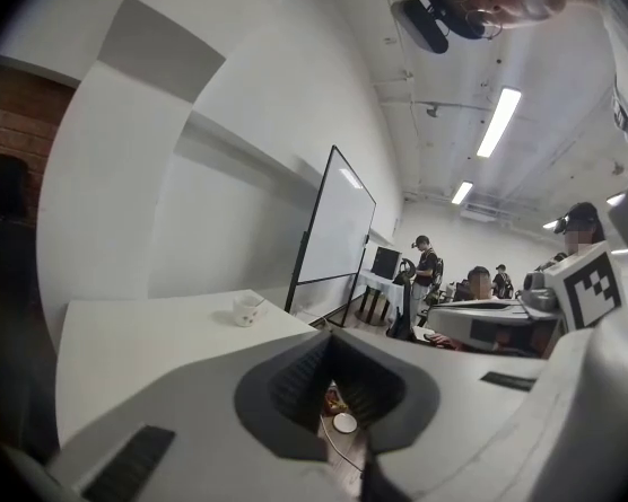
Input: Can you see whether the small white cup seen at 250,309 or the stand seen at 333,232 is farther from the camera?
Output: The stand.
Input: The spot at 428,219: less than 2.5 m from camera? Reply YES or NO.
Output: NO.
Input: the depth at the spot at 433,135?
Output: About 2.03 m.
